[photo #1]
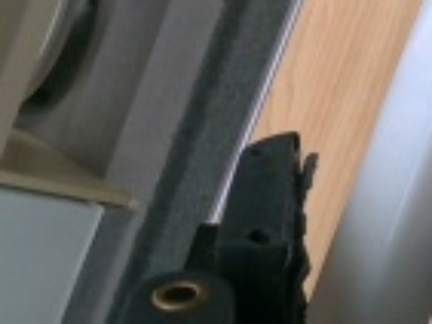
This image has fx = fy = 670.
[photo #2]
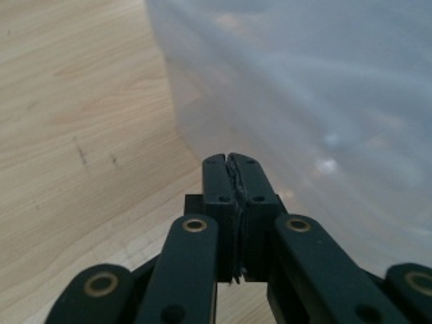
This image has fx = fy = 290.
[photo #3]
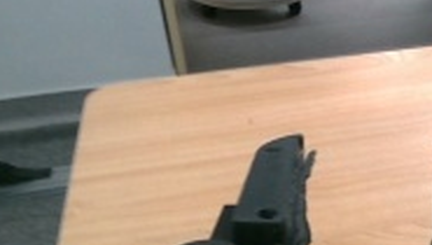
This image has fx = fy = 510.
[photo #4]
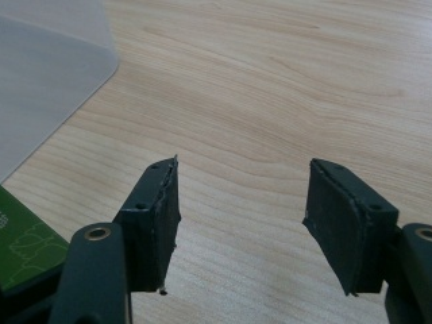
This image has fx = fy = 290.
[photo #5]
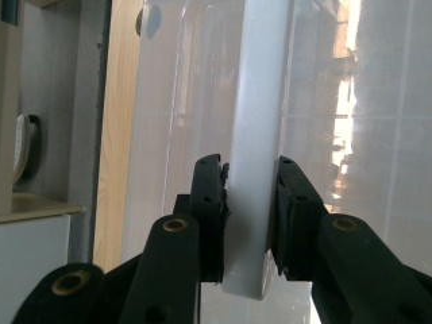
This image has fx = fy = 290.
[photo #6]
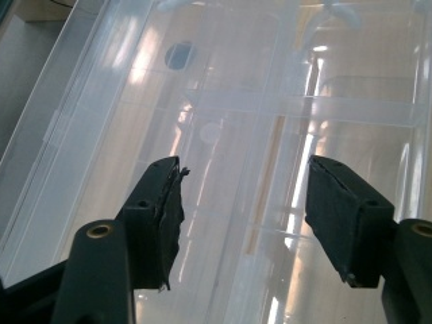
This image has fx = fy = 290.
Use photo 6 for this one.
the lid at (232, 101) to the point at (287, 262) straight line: 0.20 m
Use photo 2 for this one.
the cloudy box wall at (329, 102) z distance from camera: 0.24 m
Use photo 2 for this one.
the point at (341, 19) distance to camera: 0.31 m
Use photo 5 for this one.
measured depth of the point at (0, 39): 1.13 m
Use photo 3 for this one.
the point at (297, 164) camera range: 0.09 m
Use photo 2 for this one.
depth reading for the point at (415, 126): 0.24 m
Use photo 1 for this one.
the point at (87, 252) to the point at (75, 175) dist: 0.19 m
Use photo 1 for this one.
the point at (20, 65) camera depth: 1.36 m
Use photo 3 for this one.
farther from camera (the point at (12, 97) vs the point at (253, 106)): the point at (12, 97)
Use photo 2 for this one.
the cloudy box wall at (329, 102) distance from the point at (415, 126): 0.07 m
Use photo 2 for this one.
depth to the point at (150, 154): 0.23 m
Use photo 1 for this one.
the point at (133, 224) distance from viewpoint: 1.56 m
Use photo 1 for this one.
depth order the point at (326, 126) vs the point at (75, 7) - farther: the point at (75, 7)
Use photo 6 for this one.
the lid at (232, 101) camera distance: 0.37 m
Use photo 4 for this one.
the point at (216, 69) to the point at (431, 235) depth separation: 0.16 m
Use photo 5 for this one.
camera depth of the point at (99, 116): 1.40 m
